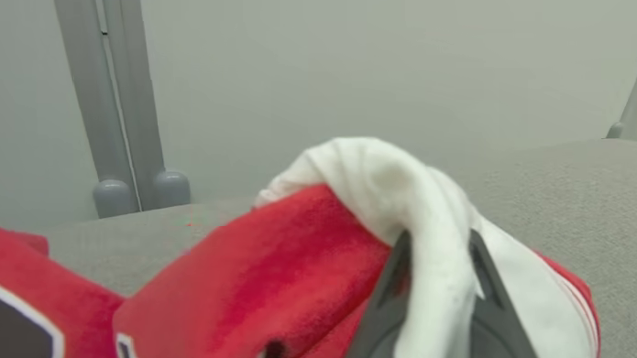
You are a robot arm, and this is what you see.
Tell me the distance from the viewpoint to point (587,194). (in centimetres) Looks like 36.1cm.
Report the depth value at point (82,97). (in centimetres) Approximately 56.0cm.
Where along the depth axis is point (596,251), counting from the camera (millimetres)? Looks like 282mm.
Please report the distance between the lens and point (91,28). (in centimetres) 53.0cm, roughly.
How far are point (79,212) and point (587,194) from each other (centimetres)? Around 58.6cm.
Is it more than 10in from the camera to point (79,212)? Yep.
